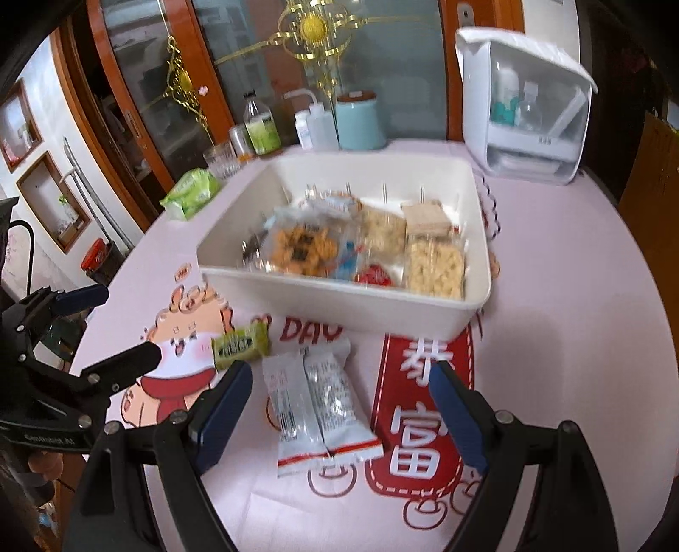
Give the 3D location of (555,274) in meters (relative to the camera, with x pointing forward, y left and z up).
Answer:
(0.256, -0.286, 0.024)

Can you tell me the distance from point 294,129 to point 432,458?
2.464 ft

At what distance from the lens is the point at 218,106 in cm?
53.3

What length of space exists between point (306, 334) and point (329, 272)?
2.84 inches

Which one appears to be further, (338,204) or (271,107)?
(271,107)

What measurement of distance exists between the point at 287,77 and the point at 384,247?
55.4cm

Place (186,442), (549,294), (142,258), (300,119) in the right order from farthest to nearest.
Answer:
(300,119)
(142,258)
(549,294)
(186,442)

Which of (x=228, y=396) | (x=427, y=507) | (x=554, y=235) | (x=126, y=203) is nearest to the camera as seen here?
(x=228, y=396)

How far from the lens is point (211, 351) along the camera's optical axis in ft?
0.928

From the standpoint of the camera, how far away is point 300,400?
7.92 inches

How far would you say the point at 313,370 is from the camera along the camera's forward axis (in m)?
0.217

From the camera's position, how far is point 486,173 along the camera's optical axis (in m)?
0.405

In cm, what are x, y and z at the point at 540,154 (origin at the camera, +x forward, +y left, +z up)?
(31.3, -36.1, 24.9)

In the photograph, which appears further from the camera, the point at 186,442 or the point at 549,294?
the point at 549,294

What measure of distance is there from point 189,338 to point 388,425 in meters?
0.267

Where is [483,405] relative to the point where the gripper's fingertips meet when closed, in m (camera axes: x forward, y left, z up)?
(-0.053, -0.050, -0.004)

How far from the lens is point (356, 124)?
0.457 metres

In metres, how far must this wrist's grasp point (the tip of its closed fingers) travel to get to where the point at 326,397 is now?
0.088

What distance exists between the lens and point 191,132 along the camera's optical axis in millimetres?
664

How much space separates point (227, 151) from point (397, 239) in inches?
20.79

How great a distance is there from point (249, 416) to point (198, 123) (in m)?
0.880

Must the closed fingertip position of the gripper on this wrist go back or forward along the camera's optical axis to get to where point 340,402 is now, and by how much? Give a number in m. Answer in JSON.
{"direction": "forward", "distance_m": 0.068}

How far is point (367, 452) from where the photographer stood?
0.595 feet

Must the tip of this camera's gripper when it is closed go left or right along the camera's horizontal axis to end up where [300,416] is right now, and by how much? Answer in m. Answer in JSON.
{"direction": "left", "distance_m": 0.033}

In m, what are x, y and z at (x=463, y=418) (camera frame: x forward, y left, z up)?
(0.077, -0.044, -0.045)

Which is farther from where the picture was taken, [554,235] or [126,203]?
[126,203]

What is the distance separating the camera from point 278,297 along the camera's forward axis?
0.250 m
